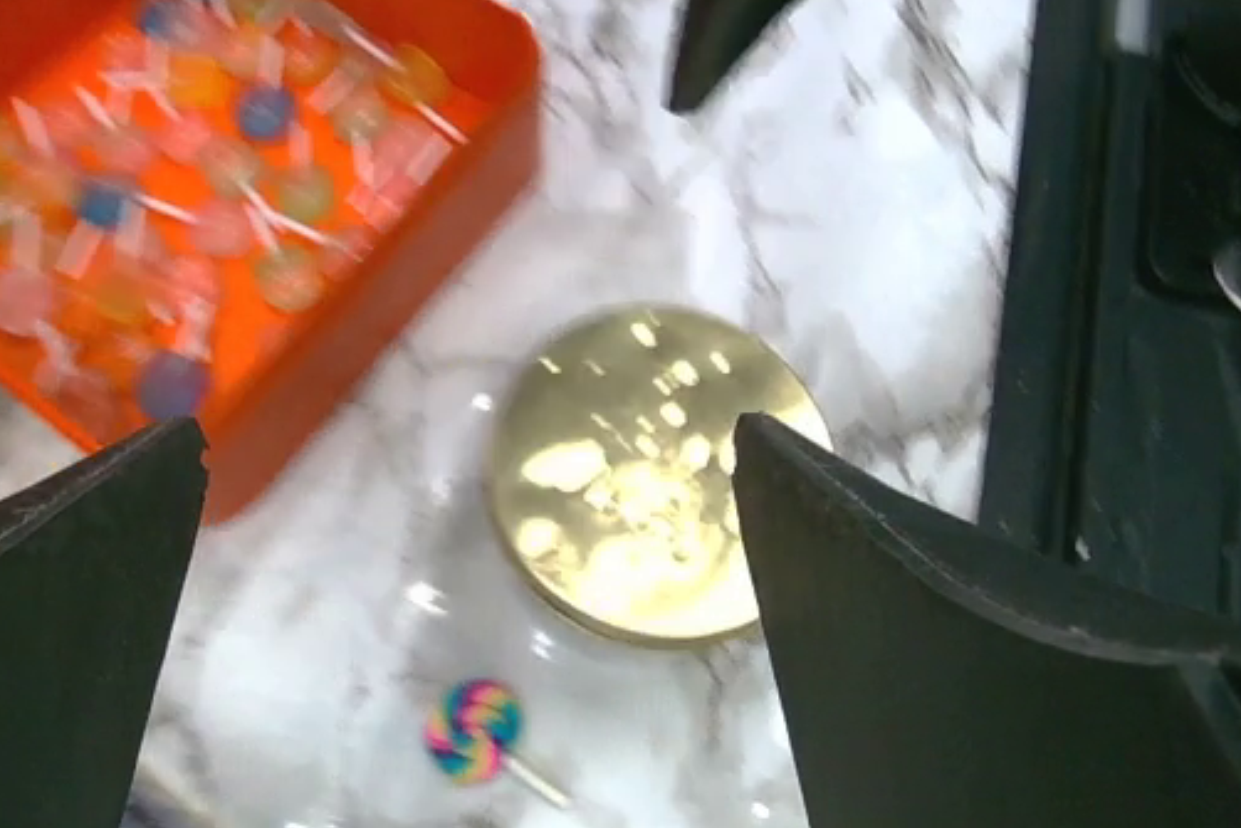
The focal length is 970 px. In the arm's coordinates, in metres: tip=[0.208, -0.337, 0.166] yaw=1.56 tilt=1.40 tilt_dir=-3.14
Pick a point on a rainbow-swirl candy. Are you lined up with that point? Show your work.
Rainbow-swirl candy: pixel (478, 722)
Where the gripper would land if lowered vertically: (499, 636)
Gap right in the picture ≈ -0.006 m
Gap up in the picture ≈ -0.024 m
Picture right, in the arm's axes = (cos(yaw), sin(yaw)) = (cos(1.56), sin(1.56)) = (0.011, 1.000)
Picture up, in the arm's axes = (-sin(yaw), cos(yaw)) = (-1.000, 0.011)
Move = gap right × picture right + gap up × picture up = -0.006 × (0.011, 1.000) + (-0.024) × (-1.000, 0.011) = (0.024, -0.006) m
Goal = tip + move = (0.208, -0.337) + (0.024, -0.006) = (0.232, -0.343) m
Length of the move = √(0.024² + (-0.006)²) = 0.025 m
Lined up (within 0.02 m)? 0.025 ≥ 0.02, so no
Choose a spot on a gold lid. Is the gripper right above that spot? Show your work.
Gold lid: pixel (609, 490)
Where the gripper would land if lowered vertically: (499, 636)
Gap right in the picture ≈ 0.029 m
Gap up in the picture ≈ 0.020 m
Picture right, in the arm's axes = (cos(yaw), sin(yaw)) = (cos(1.56), sin(1.56)) = (0.011, 1.000)
Picture up, in the arm's axes = (-sin(yaw), cos(yaw)) = (-1.000, 0.011)
Move = gap right × picture right + gap up × picture up = 0.029 × (0.011, 1.000) + 0.020 × (-1.000, 0.011) = (-0.020, 0.029) m
Goal = tip + move = (0.208, -0.337) + (-0.020, 0.029) = (0.188, -0.308) m
Length of the move = √((-0.020)² + 0.029²) = 0.035 m
Lined up (within 0.02 m)? 0.035 ≥ 0.02, so no
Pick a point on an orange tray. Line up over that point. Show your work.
Orange tray: pixel (6, 30)
Where the gripper would land if lowered vertically: (499, 636)
Gap right in the picture ≈ -0.177 m
Gap up in the picture ≈ 0.203 m
Picture right, in the arm's axes = (cos(yaw), sin(yaw)) = (cos(1.56), sin(1.56)) = (0.011, 1.000)
Picture up, in the arm's axes = (-sin(yaw), cos(yaw)) = (-1.000, 0.011)
Move = gap right × picture right + gap up × picture up = -0.177 × (0.011, 1.000) + 0.203 × (-1.000, 0.011) = (-0.205, -0.175) m
Goal = tip + move = (0.208, -0.337) + (-0.205, -0.175) = (0.003, -0.512) m
Length of the move = √((-0.205)² + (-0.175)²) = 0.270 m
Already lined up (within 0.02 m)? 0.270 ≥ 0.02, so no
